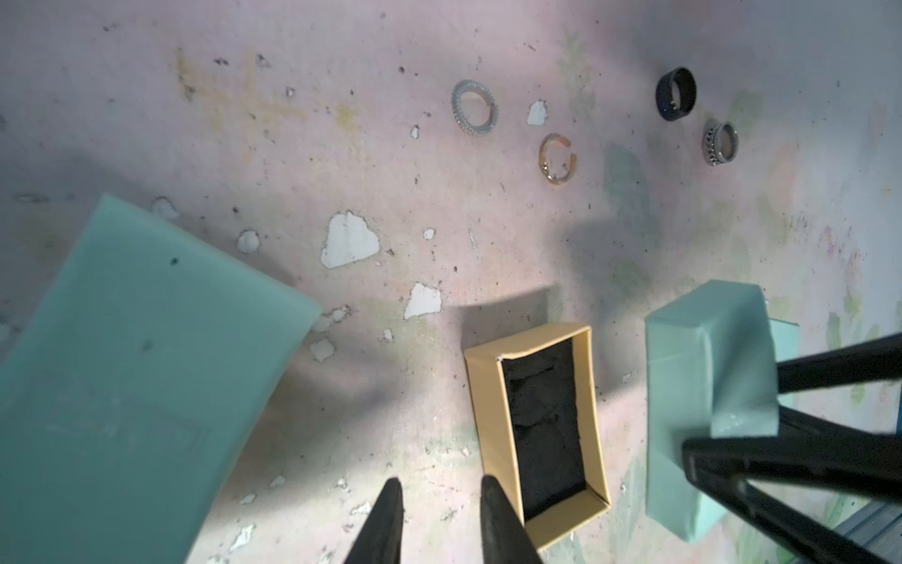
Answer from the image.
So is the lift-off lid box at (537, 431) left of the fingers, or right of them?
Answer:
Right
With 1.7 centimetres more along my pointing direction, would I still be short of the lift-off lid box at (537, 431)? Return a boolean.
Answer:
True
